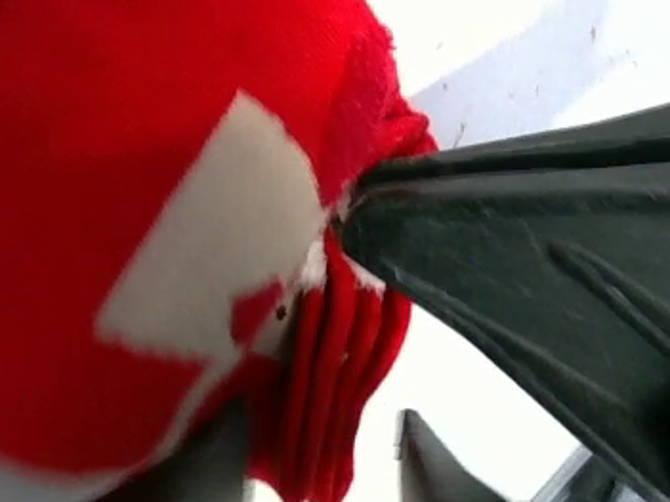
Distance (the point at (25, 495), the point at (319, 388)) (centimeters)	5.4
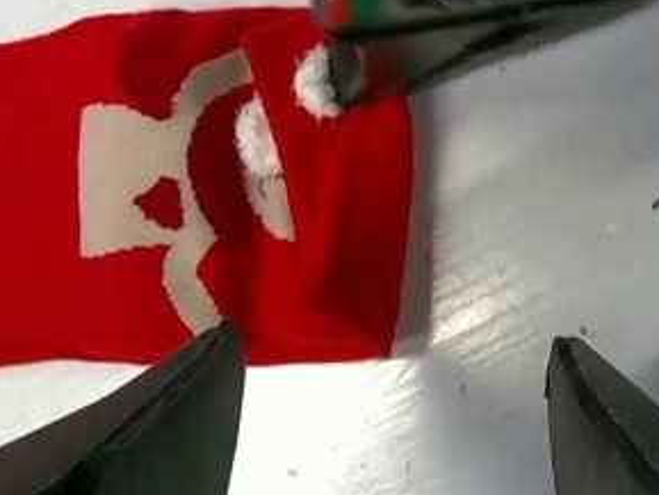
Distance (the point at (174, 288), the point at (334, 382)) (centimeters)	4.2
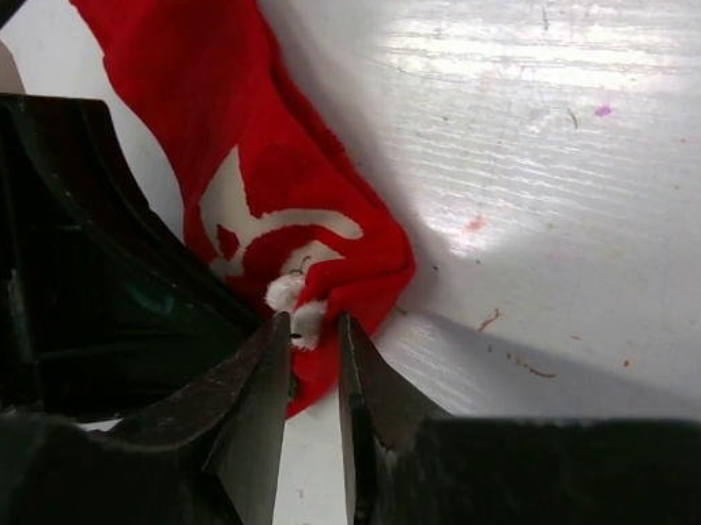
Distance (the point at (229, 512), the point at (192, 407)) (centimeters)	1.7
